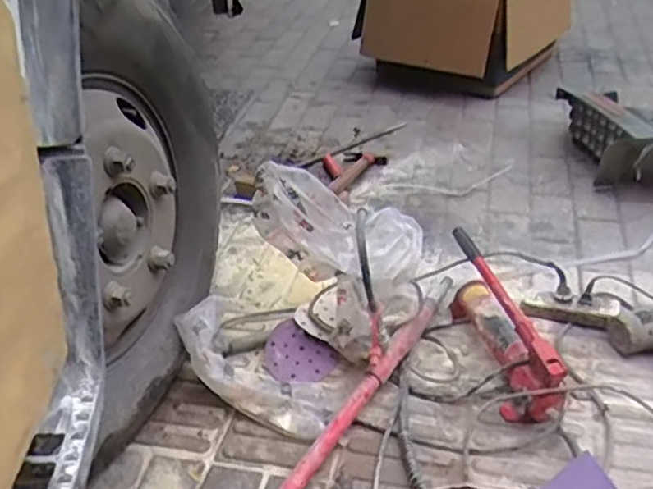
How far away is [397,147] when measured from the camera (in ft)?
6.223

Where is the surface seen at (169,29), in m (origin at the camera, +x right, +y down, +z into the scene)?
(-0.254, -0.348, 1.066)

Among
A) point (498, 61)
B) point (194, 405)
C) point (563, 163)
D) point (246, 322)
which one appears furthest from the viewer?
point (498, 61)

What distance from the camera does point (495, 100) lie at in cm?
206.4

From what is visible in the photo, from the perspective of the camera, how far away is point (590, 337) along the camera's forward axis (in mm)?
1206

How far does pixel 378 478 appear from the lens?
3.319ft

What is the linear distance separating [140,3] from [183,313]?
0.517 m

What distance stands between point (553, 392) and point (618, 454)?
0.438 ft

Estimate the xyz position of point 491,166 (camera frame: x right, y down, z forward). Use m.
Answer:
(0.441, -0.207, 1.757)

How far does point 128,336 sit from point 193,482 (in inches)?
9.96

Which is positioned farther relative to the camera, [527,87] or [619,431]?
[527,87]

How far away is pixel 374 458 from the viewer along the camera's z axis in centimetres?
104.1

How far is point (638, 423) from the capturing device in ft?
3.446

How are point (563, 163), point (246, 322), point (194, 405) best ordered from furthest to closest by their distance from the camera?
point (563, 163) > point (246, 322) > point (194, 405)

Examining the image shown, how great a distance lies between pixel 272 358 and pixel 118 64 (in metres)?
0.585

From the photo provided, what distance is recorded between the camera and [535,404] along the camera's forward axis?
1.042 m

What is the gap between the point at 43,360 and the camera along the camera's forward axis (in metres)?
0.548

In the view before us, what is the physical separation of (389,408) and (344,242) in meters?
0.292

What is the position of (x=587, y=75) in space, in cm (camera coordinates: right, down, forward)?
(87.2, -56.6, 219.6)

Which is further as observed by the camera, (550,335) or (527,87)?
(527,87)

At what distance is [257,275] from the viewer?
1.458 meters

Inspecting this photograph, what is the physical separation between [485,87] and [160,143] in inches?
50.59
